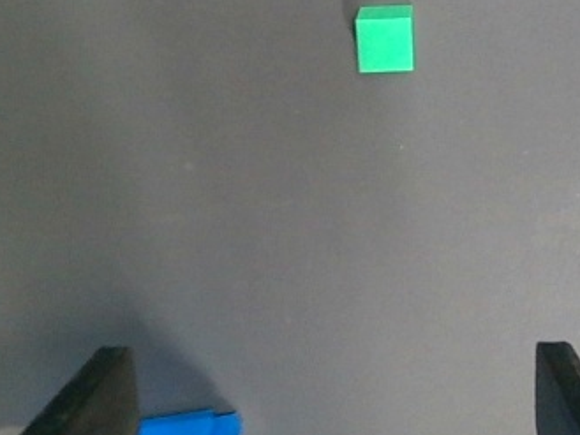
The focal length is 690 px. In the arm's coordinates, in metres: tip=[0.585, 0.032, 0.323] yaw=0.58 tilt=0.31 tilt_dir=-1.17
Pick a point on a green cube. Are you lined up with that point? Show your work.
Green cube: pixel (385, 27)
Where the gripper would land: (389, 50)
Gap right in the picture ≈ -0.003 m
Gap up in the picture ≈ 0.016 m
Picture right, in the arm's axes = (cos(yaw), sin(yaw)) = (cos(0.58), sin(0.58)) = (0.836, 0.548)
Picture up, in the arm's axes = (-sin(yaw), cos(yaw)) = (-0.548, 0.836)
Move = gap right × picture right + gap up × picture up = -0.003 × (0.836, 0.548) + 0.016 × (-0.548, 0.836) = (-0.011, 0.012) m
New position = tip + move = (0.585, 0.032) + (-0.011, 0.012) = (0.574, 0.044) m
Length of the move = √((-0.011)² + 0.012²) = 0.016 m
Lined up (within 0.02 m)? 0.016 < 0.02, so yes
